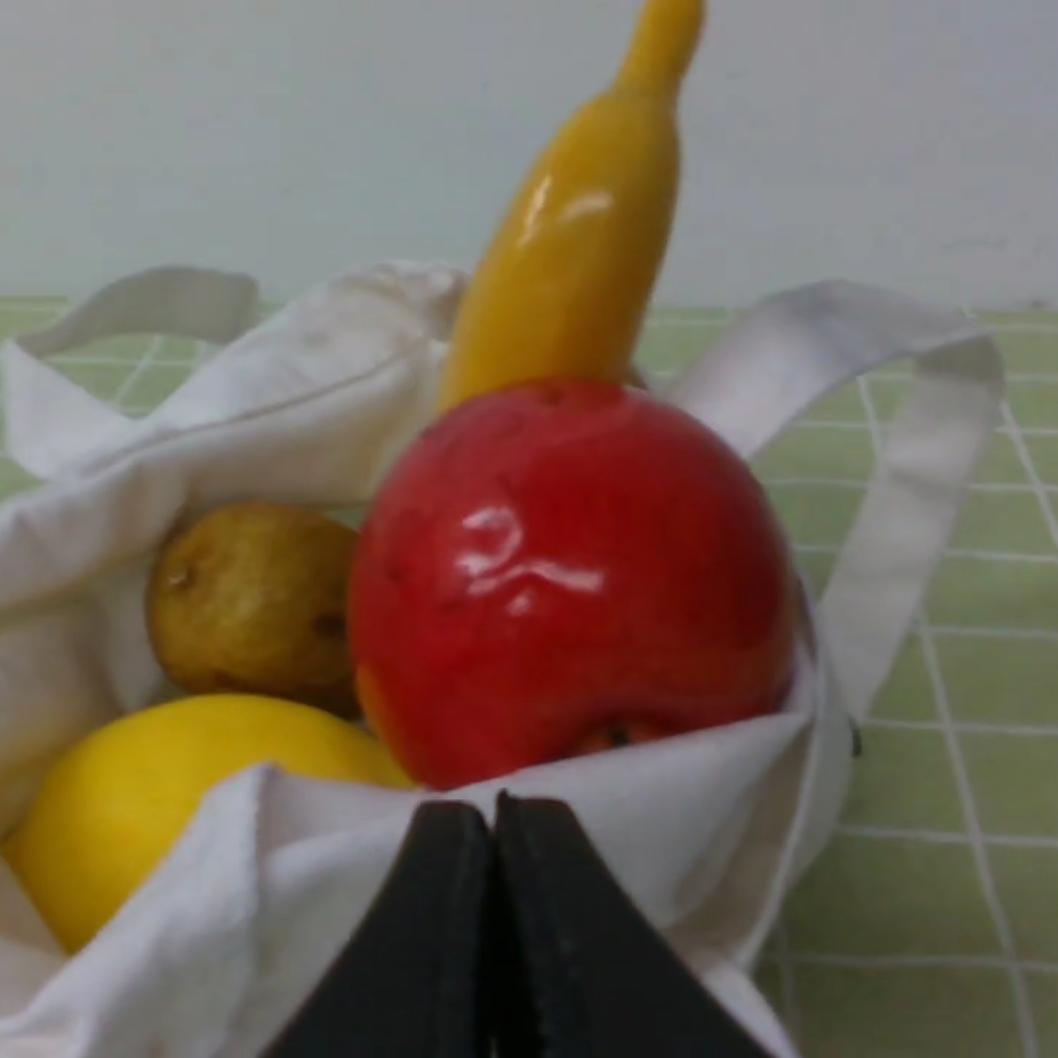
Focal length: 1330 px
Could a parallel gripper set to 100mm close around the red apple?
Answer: yes
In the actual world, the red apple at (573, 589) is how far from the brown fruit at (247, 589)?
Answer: Looks like 103mm.
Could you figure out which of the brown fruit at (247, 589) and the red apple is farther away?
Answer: The more distant is the brown fruit.
